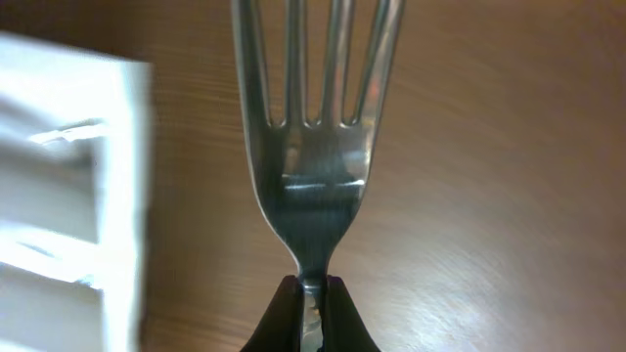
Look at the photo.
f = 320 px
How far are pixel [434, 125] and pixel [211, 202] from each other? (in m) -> 0.162
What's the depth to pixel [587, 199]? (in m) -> 0.192
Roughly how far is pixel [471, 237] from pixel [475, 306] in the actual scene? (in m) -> 0.053
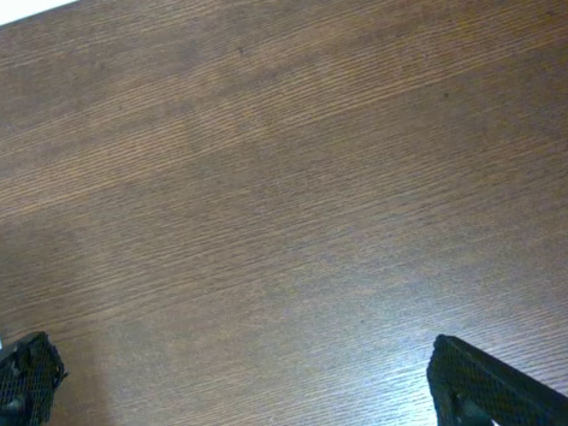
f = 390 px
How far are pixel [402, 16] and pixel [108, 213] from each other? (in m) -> 0.277
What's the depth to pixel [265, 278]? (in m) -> 0.303
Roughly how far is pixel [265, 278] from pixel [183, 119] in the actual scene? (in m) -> 0.140
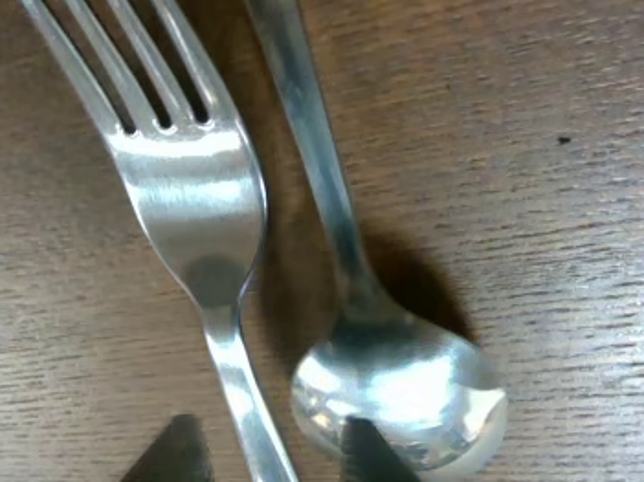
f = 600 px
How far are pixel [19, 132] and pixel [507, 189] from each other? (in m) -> 0.090
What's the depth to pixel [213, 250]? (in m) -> 0.108
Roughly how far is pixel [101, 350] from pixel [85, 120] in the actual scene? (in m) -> 0.057
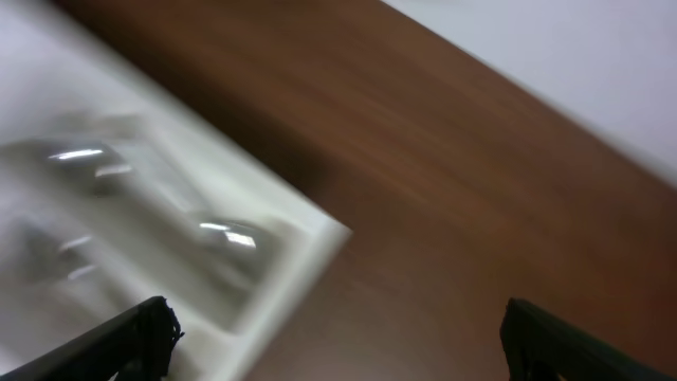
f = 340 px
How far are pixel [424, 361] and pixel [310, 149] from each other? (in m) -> 0.218
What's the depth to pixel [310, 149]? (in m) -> 0.319
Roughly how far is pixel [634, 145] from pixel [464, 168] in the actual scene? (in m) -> 0.170
